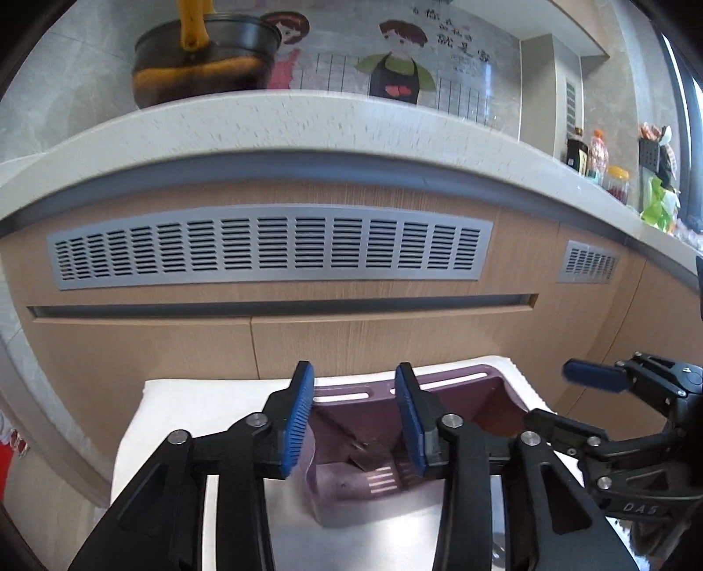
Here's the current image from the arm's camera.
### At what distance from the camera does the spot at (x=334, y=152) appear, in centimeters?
21.9

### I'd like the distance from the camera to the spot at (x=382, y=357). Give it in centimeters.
35.7

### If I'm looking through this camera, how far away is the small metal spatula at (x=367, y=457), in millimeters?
222

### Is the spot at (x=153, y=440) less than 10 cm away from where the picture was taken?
Nope

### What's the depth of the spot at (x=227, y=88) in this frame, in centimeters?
31.4

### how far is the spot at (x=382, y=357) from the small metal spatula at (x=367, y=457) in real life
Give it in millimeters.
155

